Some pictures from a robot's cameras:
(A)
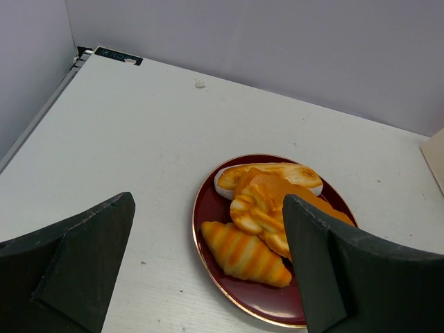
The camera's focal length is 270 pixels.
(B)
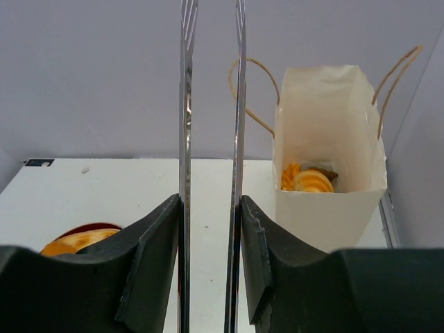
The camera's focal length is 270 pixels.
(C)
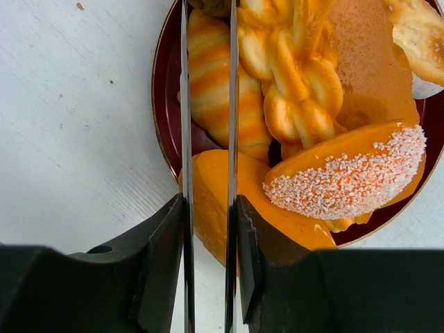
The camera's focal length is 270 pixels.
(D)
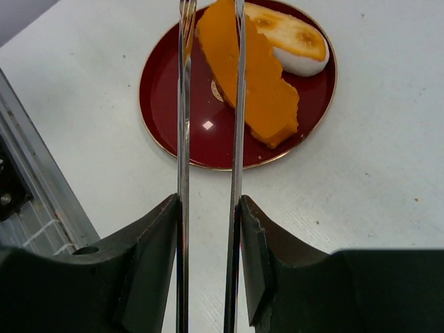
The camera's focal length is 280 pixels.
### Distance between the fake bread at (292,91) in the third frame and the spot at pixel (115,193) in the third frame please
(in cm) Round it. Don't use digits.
nineteen centimetres

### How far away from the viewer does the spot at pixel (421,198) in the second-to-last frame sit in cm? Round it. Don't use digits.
thirty-one centimetres

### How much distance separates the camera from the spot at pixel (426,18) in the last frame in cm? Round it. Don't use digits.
forty-one centimetres

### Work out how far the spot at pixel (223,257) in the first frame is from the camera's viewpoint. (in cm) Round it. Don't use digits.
thirty-nine centimetres

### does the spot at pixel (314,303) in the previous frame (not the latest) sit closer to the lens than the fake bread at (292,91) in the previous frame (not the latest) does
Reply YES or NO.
YES

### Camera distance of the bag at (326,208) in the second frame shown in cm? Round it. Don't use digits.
thirty-three centimetres

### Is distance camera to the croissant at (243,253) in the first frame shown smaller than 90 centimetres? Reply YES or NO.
YES

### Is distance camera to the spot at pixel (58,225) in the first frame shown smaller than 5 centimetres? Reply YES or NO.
NO

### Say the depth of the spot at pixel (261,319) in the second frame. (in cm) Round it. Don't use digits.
eight centimetres

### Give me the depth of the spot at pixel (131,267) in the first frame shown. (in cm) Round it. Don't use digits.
thirty-nine centimetres

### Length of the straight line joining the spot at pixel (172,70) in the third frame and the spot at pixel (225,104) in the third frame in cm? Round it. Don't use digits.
six centimetres

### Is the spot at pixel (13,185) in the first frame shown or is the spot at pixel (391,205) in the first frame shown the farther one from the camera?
the spot at pixel (391,205) in the first frame shown

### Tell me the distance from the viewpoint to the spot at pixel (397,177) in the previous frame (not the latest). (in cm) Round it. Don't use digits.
seventeen centimetres

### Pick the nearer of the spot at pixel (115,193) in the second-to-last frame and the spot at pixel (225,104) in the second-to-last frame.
the spot at pixel (225,104) in the second-to-last frame

